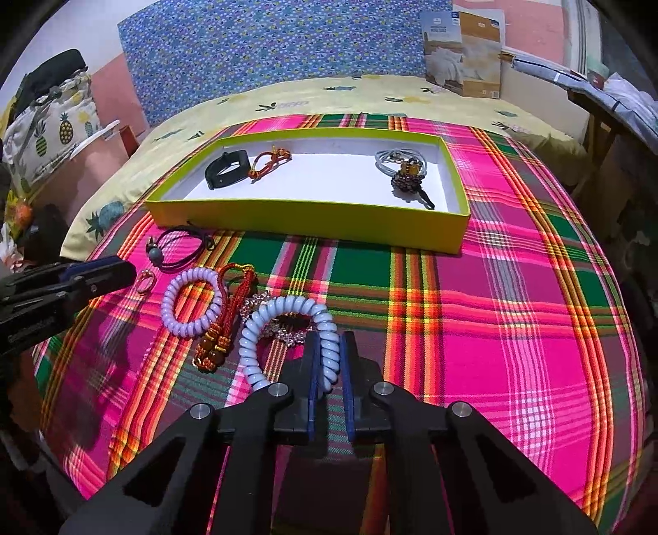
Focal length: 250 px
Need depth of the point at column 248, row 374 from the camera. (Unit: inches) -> 4.4 in.
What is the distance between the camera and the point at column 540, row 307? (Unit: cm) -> 12.5 cm.
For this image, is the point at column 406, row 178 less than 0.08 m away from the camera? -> Nope.
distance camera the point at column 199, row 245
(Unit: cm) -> 18.9 cm.
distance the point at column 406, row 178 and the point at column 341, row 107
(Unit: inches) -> 27.2 in.
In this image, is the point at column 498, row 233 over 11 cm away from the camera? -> Yep.
